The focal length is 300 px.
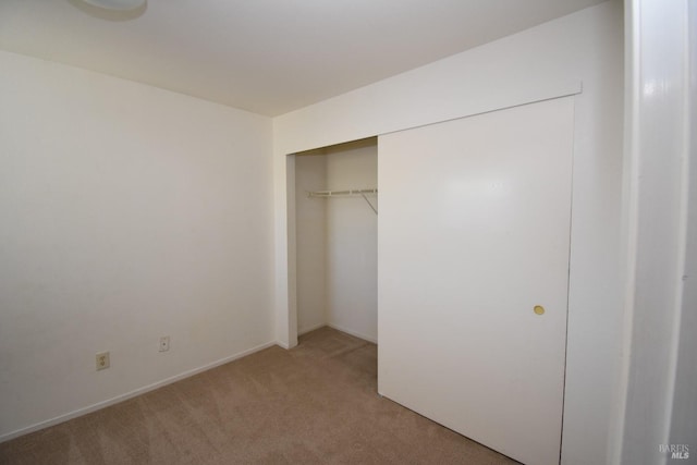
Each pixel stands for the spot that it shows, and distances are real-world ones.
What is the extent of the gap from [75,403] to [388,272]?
8.03 feet

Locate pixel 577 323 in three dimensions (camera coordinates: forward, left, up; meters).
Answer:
(1.53, -1.19, -0.47)

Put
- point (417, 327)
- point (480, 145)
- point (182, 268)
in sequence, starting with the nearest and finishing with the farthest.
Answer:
point (480, 145)
point (417, 327)
point (182, 268)

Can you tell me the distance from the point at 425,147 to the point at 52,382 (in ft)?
9.96

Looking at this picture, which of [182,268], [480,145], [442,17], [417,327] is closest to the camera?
[442,17]

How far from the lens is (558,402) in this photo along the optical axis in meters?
1.60

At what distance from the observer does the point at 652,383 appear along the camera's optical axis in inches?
16.0

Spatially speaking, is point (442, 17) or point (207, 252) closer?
point (442, 17)

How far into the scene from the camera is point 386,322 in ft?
7.70

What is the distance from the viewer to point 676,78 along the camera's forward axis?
1.24 feet

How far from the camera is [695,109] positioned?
1.21 ft

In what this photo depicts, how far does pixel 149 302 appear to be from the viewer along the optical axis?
243cm

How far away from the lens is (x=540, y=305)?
1639 mm

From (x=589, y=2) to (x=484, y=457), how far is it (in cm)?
250

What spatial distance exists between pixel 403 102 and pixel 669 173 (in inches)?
76.3

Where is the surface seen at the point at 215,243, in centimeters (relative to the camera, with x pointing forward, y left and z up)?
(281, 127, -10)

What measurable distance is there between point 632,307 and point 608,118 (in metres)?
1.44

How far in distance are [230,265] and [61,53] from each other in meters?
1.92

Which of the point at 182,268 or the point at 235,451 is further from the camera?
the point at 182,268

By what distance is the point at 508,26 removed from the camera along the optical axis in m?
1.60

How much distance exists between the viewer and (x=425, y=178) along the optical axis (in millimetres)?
2051

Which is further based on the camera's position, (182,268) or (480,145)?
(182,268)

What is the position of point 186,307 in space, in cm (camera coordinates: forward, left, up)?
(265, 145, -67)
